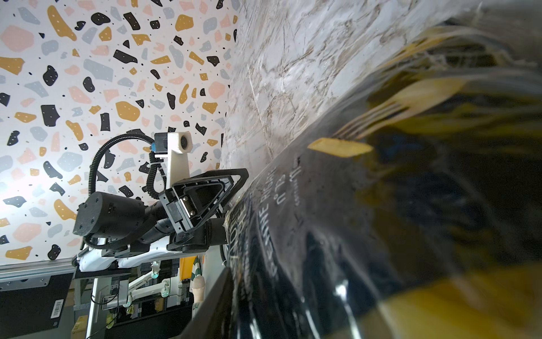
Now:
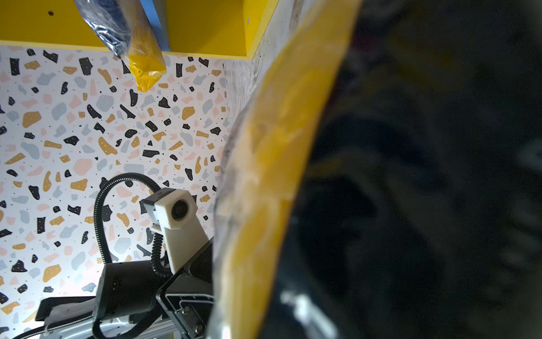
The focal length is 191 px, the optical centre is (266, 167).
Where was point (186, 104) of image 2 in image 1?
[184, 11]
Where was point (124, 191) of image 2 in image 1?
[81, 95]
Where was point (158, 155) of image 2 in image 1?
[135, 64]
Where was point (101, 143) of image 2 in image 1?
[52, 15]
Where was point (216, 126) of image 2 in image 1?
[214, 54]
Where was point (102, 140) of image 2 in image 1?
[53, 12]
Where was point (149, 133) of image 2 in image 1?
[127, 29]
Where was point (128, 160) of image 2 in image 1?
[92, 56]
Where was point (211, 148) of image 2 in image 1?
[203, 79]
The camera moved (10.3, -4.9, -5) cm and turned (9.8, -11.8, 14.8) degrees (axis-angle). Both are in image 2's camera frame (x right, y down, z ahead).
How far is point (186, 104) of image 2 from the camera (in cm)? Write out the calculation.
In image 1: (184, 11)
Lens distortion: small, but non-square pixels can throw off triangulation
Estimated depth: about 77.7 cm
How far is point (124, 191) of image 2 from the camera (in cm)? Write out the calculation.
In image 1: (81, 95)
Lens distortion: small
Corrected for the turn = (81, 95) rotated by (-9.8, 11.8, -14.8) degrees = (143, 174)
Shift in x = 143 - 124 = 19 px
Pixels from centre = 143 - 266 = -123 px
Depth = (focal length * move right - pixels from centre * move ahead) / shift = (191 * 10.3 - (-123) * (-5)) / 19 = (1967.3 - 615) / 19 = 1352.3 / 19 = 71.2 cm
